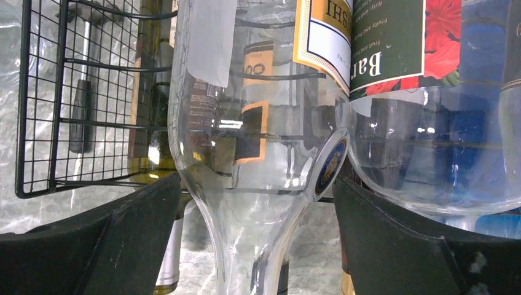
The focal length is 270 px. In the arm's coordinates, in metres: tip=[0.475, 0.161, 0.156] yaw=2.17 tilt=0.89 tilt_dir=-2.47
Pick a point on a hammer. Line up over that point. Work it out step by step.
Hammer: pixel (94, 16)
Going straight down, the gripper lands at: (255, 179)
Offset right in the picture ≈ -0.196 m
Offset up in the picture ≈ 0.164 m
Picture right, in the arm's axes = (cos(yaw), sin(yaw)) = (cos(2.17), sin(2.17)) = (-0.564, 0.826)
Picture up, in the arm's axes = (-sin(yaw), cos(yaw)) = (-0.826, -0.564)
Move = offset right * picture right + offset up * picture up = -0.196 * (-0.564, 0.826) + 0.164 * (-0.826, -0.564) = (-0.025, -0.254) m
New position = tip + move = (0.475, 0.161) + (-0.025, -0.254) = (0.450, -0.093) m
Length of the move = sqrt((-0.025)^2 + (-0.254)^2) = 0.255 m
Already lined up (within 0.02 m)? 0.255 >= 0.02, so no
